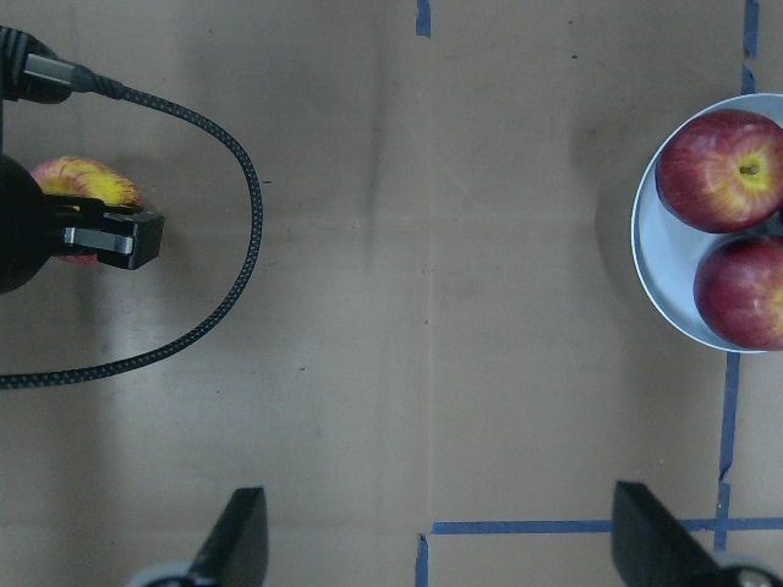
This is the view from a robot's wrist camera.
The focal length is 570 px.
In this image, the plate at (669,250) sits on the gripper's right.
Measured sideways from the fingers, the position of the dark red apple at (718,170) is 7.4 inches right.
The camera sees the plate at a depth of 16.3 inches.
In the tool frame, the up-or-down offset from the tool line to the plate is 2.5 inches up.
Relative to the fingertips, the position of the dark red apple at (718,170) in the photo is higher.
